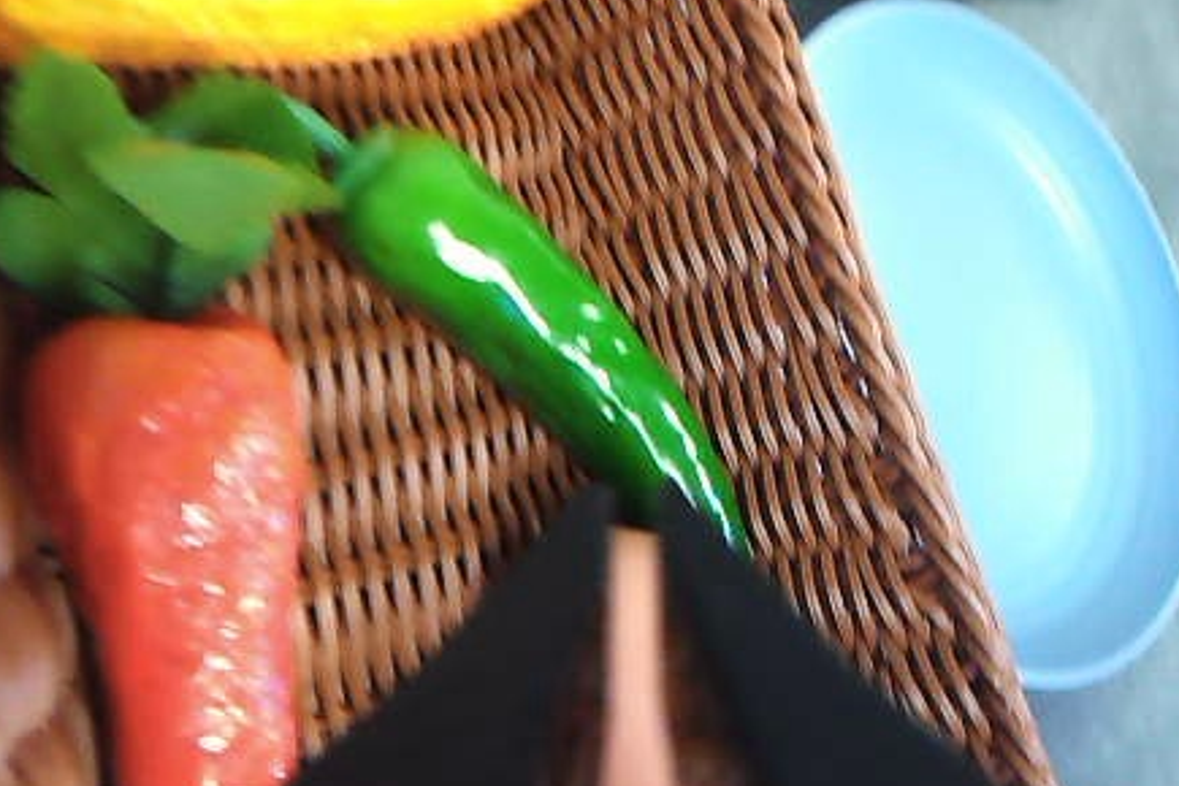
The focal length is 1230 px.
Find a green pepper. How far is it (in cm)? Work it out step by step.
Location: (426, 218)
Endpoints: (315, 114), (741, 519)
Size in pixels = sqrt((741 - 315)^2 + (519 - 114)^2) = 588 px
Real size: about 12.2 cm
Distance = focal length * real size / size in pixels = 1230 * 12.2 / 588 = 25.5 cm
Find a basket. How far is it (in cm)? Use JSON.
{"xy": [643, 107], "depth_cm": 29.0}
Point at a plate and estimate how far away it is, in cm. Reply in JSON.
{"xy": [1015, 242], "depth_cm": 42.1}
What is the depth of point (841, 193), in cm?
27.5
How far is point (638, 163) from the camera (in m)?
0.292
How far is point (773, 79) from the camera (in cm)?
27.6
